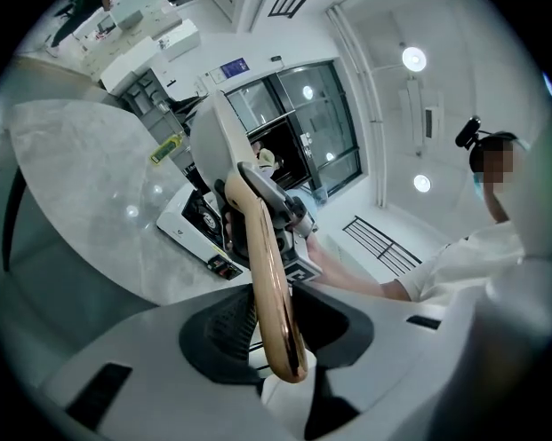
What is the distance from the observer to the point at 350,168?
3.856 m

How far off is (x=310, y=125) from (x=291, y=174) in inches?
55.96

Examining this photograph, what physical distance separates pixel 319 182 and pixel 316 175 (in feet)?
0.774

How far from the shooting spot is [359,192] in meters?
3.872

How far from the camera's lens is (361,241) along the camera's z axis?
143.75 inches

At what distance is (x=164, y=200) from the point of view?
39.0cm

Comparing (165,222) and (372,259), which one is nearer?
(165,222)

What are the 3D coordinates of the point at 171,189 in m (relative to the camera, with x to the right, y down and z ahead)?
(-0.433, -0.128, 0.463)

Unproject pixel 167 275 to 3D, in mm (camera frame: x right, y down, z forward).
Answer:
(-258, 132, 254)

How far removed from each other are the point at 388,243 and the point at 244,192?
177.80 inches

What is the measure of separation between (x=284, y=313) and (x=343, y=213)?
4.490 m

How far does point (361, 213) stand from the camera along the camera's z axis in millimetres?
4296

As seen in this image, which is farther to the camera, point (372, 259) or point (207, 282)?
point (372, 259)

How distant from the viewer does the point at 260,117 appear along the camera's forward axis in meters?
2.479

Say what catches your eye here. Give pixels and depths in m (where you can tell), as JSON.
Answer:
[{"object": "stove", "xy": [197, 227], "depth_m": 0.365}, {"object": "pan", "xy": [212, 141]}]

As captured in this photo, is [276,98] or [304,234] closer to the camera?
[304,234]

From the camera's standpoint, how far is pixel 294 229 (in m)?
0.190

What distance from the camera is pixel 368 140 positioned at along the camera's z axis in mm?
3106
